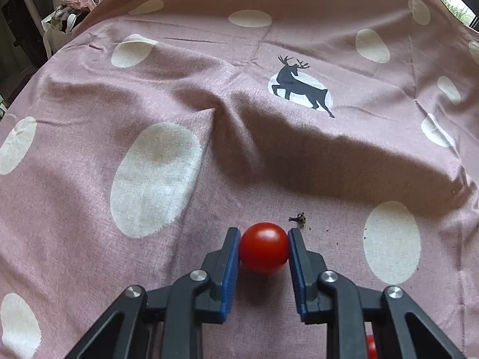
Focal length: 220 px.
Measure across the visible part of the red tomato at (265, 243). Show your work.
Actual size ~ 2.7 cm
Endpoints: (256, 272), (272, 223)
Size in pixels = sqrt((272 - 256)**2 + (272 - 223)**2) = 52 px
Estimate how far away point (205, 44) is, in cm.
21.0
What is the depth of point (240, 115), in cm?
13.1
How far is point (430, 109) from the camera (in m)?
0.24
